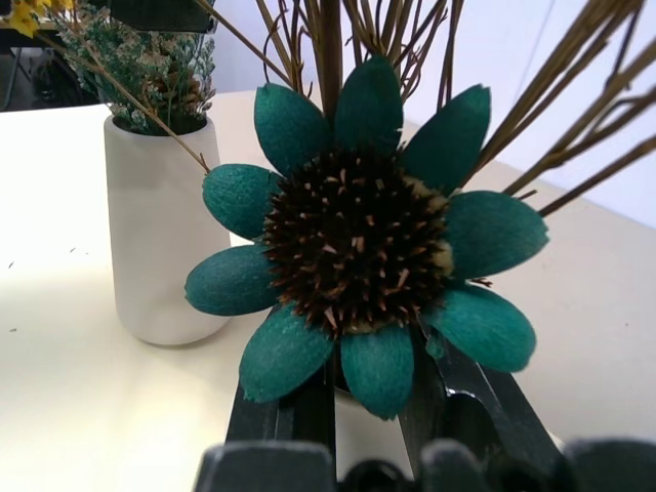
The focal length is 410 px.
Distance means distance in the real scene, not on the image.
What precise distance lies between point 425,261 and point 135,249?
20.8 centimetres

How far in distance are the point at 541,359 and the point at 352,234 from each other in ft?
1.020

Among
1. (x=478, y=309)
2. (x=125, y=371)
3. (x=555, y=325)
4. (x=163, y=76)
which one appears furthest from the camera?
(x=555, y=325)

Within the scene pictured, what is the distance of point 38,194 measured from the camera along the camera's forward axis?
39.2cm

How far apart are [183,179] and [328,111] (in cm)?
15.0

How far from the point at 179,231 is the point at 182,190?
2.5 cm

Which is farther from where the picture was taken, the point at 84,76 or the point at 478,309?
the point at 84,76

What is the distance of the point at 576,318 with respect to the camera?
368 mm

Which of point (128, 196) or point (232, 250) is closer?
point (232, 250)

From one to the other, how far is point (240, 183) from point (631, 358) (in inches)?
15.37

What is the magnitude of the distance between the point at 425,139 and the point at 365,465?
0.179ft

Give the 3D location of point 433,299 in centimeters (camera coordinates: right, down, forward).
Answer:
(1.9, 1.0, 7.1)

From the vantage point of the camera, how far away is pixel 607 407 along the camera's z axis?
0.288 metres

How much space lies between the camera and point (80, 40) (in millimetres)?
173

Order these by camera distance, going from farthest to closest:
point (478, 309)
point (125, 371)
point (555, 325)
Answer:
point (555, 325), point (125, 371), point (478, 309)

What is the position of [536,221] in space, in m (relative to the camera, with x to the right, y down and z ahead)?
(0.036, -0.004, 0.068)

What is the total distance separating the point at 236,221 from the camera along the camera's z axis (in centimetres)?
8.2

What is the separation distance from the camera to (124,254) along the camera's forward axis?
23.9cm

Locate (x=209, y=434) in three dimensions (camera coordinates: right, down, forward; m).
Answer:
(-0.062, 0.104, 0.220)

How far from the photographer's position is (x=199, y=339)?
269 mm

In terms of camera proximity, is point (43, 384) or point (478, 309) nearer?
point (478, 309)

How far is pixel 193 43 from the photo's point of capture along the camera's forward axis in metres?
0.177

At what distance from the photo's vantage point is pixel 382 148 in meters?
0.075
